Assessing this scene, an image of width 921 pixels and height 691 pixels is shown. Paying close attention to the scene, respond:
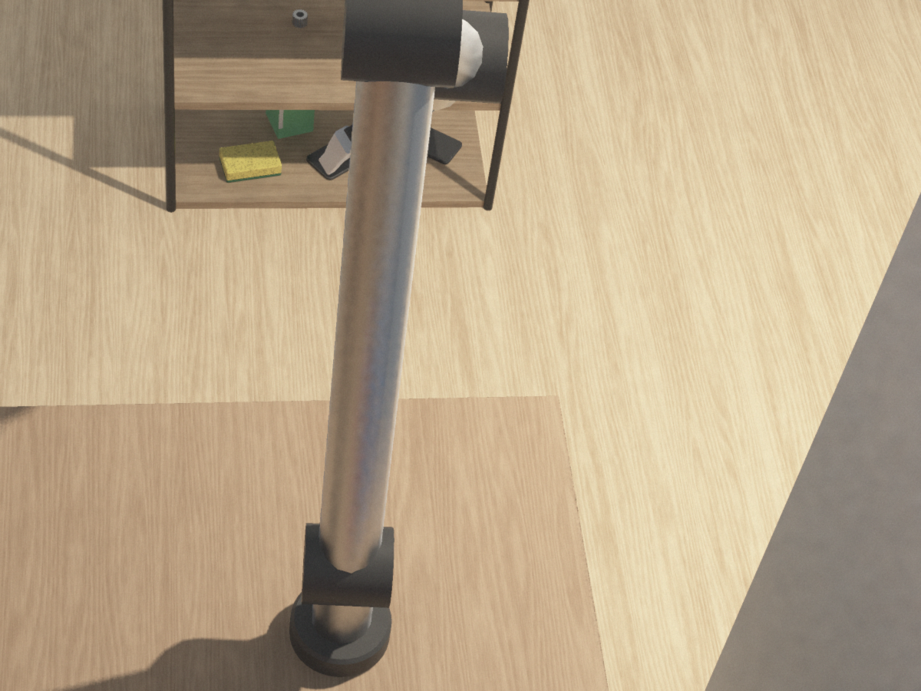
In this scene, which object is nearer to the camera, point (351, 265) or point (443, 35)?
point (443, 35)

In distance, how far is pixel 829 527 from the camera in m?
2.386

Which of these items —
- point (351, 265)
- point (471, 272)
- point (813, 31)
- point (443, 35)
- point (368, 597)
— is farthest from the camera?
point (813, 31)

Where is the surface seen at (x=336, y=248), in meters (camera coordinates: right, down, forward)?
(-0.232, -0.181, 3.545)

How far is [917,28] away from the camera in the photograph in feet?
13.515

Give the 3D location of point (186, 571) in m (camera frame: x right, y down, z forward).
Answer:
(-0.300, 0.248, 2.079)

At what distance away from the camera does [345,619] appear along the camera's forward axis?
6.450 feet

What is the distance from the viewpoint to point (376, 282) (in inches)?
64.39

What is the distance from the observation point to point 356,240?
5.291 ft

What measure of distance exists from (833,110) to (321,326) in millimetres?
1227

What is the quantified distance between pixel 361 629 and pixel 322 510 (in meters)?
0.191

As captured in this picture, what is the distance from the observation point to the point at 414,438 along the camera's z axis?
2.224 metres

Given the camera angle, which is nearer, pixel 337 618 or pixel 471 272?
pixel 337 618

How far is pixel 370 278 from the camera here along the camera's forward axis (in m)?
1.633

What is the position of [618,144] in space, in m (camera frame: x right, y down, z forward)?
(0.317, -0.402, 3.797)

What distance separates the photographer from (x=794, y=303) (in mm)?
3583

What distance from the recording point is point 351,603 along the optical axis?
1.926m

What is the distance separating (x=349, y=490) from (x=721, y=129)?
221.2 cm

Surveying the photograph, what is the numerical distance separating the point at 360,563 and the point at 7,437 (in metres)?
0.508

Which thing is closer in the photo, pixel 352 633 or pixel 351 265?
pixel 351 265

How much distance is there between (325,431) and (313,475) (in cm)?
6.5

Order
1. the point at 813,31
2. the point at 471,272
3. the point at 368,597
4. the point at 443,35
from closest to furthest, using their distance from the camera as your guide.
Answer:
the point at 443,35
the point at 368,597
the point at 471,272
the point at 813,31

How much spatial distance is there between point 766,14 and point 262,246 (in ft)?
4.221
